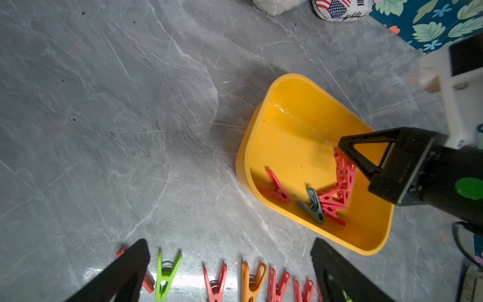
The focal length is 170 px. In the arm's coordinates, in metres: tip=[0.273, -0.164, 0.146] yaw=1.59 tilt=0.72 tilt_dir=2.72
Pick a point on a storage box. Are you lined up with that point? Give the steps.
Storage box: pixel (287, 125)
Where the gripper would land if lowered straight down: (197, 211)
Offset right in the image ~ 0.140 m
Offset up in the image ~ 0.121 m
Image right, in the arm's axes = (cos(yaw), sin(yaw)) = (cos(1.59), sin(1.59)) = (-0.019, 1.000)
Image up, in the arm's axes = (-sin(yaw), cos(yaw)) = (-1.000, -0.019)
Move = offset right * image right + offset up * image up = 0.140 * (-0.019, 1.000) + 0.121 * (-1.000, -0.019) = (-0.124, 0.138) m
New position = tip + move = (0.273, -0.164) + (-0.124, 0.138) = (0.149, -0.026) m
Length of the move = sqrt((-0.124)**2 + 0.138**2) = 0.186 m
Lined up (within 0.02 m)? 0.186 >= 0.02, so no
